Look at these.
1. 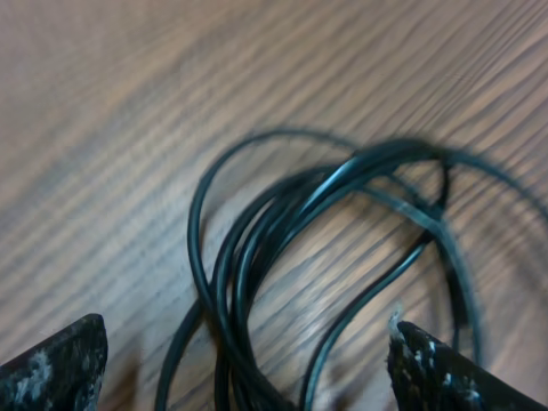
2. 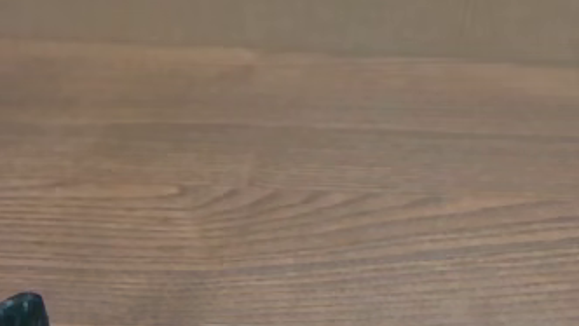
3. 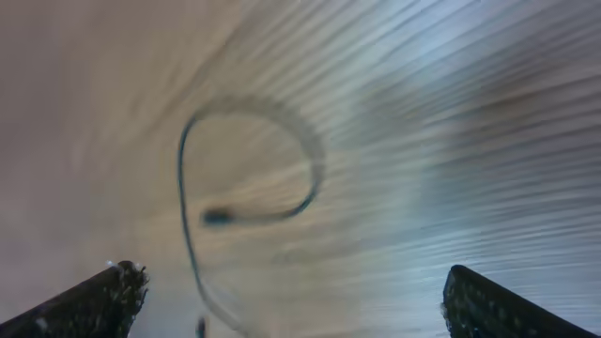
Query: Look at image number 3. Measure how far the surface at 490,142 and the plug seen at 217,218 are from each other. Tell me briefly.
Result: About 25.1 centimetres.
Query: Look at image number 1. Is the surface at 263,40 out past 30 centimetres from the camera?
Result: No.
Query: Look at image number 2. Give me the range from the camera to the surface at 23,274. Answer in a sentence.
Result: Its depth is about 33.9 centimetres.
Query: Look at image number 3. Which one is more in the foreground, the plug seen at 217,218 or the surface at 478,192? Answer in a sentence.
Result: Pretty sure it's the surface at 478,192.
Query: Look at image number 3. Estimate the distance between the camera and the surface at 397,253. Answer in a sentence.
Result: It's 23.5 centimetres away.
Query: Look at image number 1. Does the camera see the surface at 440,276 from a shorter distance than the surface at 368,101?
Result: Yes.
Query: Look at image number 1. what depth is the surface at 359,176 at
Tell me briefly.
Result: Looks like 15.7 centimetres.
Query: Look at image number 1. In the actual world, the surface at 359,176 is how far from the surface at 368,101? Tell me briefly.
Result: Best guess: 5.9 centimetres.
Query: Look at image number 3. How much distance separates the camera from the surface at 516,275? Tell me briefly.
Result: Close to 20.0 centimetres.
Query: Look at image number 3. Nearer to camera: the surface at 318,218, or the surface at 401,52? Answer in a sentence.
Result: The surface at 401,52 is closer to the camera.
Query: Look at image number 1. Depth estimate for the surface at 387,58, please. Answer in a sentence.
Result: It's about 20.8 centimetres away.
